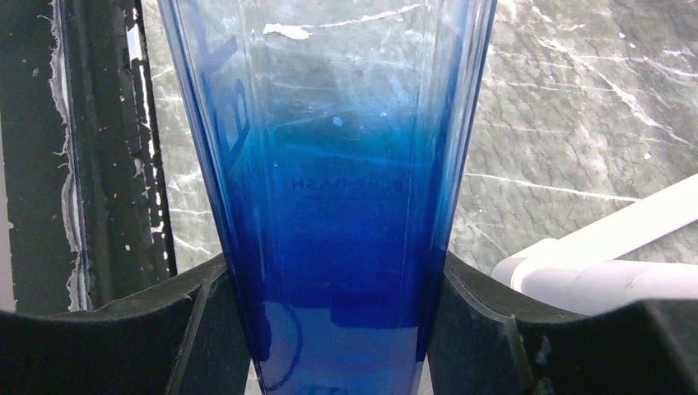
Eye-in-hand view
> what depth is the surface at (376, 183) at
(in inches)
3.2
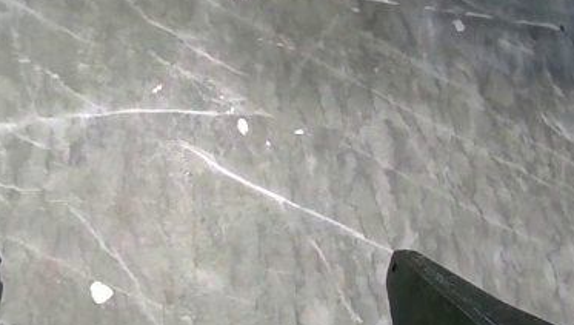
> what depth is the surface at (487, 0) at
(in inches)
15.8
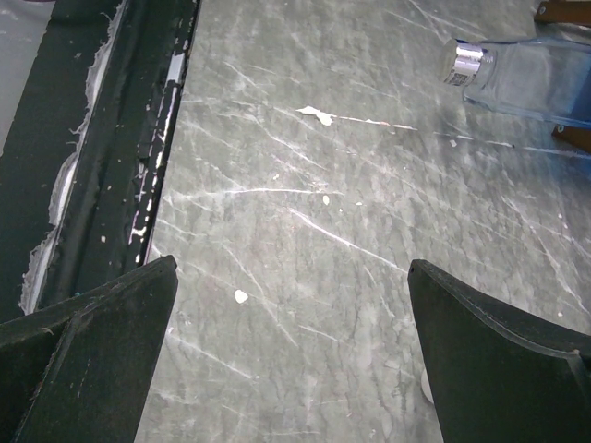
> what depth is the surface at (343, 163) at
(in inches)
13.9
